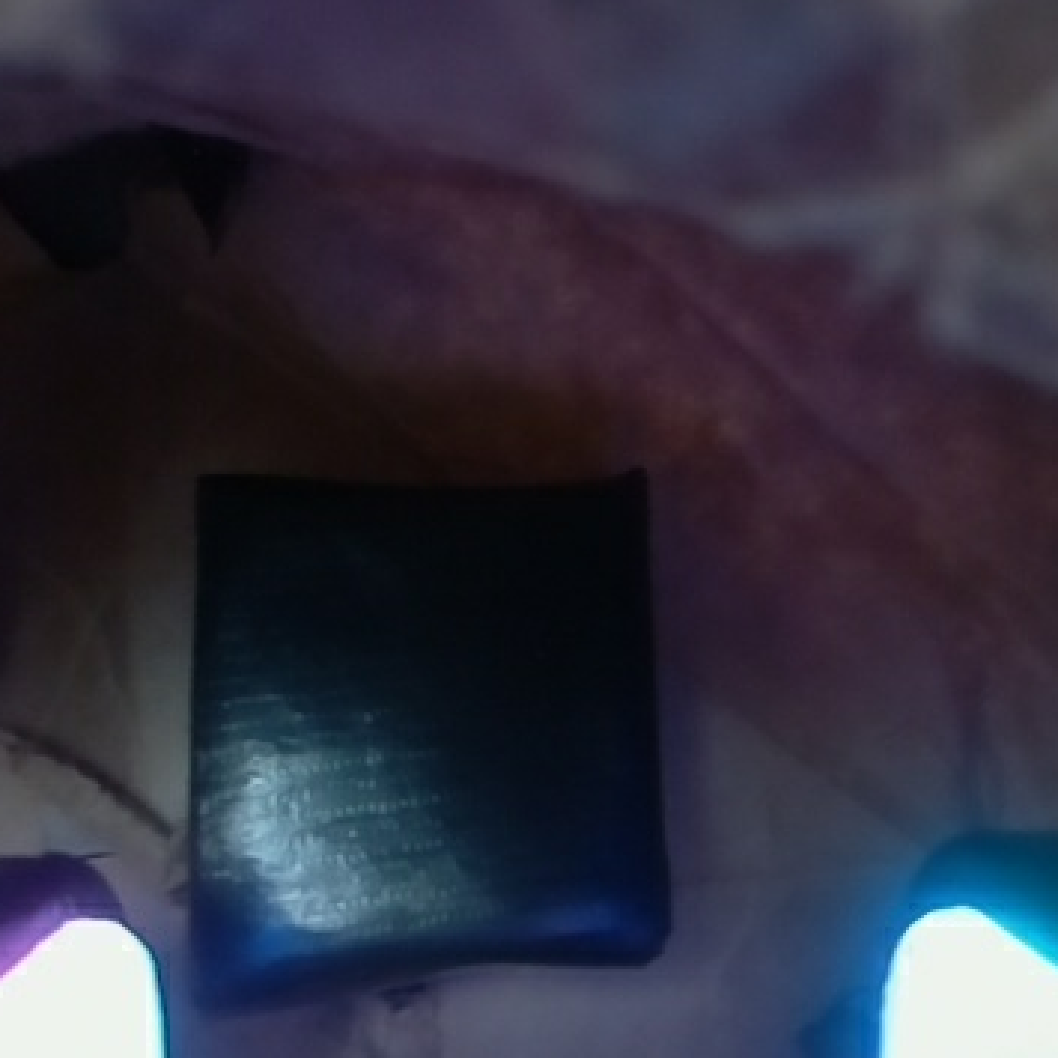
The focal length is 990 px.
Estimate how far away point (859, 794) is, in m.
0.105
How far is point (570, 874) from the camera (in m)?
0.082
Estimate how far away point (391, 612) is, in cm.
8.7
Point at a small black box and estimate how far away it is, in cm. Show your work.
Location: (427, 686)
Edges: (426, 488), (429, 971)
Span in the image = √((429 - 426)² + (971 - 488)²) = 483 px
True span ≈ 4.2 cm
Distance = focal length · true span / span in the image = 990 · 4.2 / 483 = 8.6 cm
